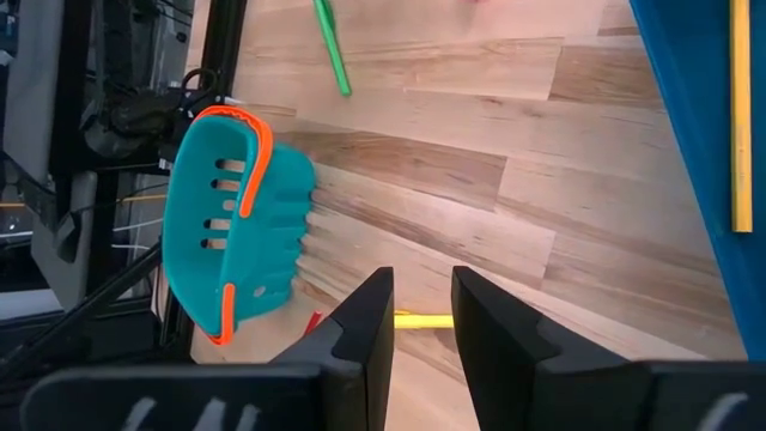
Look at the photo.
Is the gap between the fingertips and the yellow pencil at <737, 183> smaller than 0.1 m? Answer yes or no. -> no
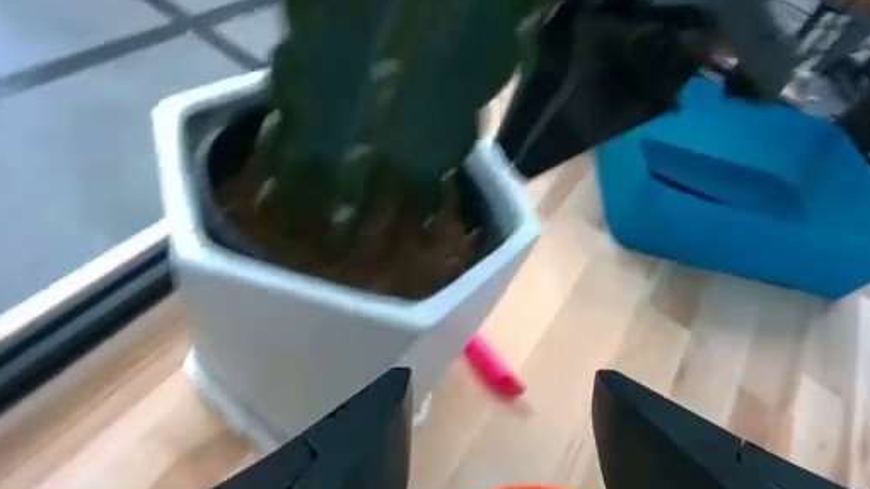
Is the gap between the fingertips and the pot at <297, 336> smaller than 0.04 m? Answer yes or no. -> no
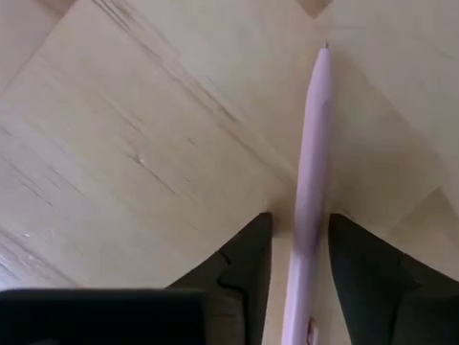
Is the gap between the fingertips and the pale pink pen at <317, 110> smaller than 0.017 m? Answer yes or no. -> no
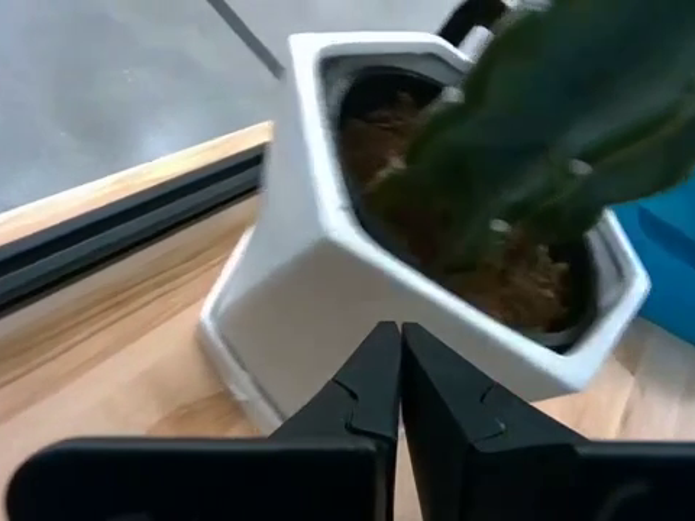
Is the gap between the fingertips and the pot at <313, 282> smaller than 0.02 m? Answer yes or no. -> no
